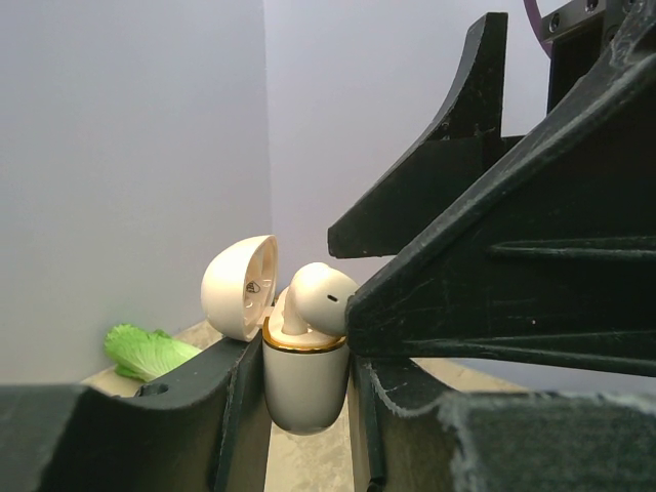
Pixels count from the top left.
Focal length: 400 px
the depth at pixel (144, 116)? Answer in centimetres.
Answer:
approximately 64.1 cm
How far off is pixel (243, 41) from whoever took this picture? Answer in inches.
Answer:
approximately 30.5 in
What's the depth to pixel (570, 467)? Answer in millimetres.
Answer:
approximately 30 mm
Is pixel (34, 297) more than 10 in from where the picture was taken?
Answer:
yep
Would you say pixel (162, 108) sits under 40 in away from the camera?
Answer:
yep
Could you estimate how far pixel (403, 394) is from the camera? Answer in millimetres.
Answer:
approximately 71 mm
